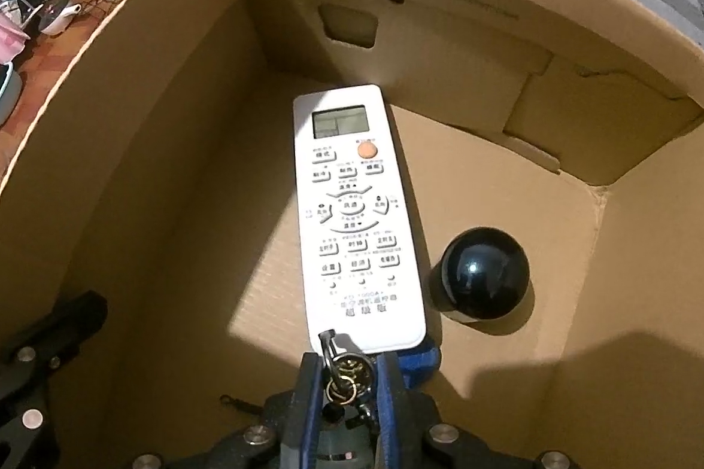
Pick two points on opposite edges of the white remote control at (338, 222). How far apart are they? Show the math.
True span ≈ 4.9 cm
Edges: (299, 226), (411, 216)
Span in pixels = √((411 - 299)² + (226 - 216)²) = 112 px
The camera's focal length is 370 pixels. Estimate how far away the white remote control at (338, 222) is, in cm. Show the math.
Depth = focal length × true span / span in pixels = 370 × 4.9 / 112 = 16.2 cm
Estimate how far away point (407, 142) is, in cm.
18.5
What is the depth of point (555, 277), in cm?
16.7
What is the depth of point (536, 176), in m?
0.18
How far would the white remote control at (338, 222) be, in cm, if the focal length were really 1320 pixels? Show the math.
Depth = focal length × true span / span in pixels = 1320 × 4.9 / 112 = 57.8 cm
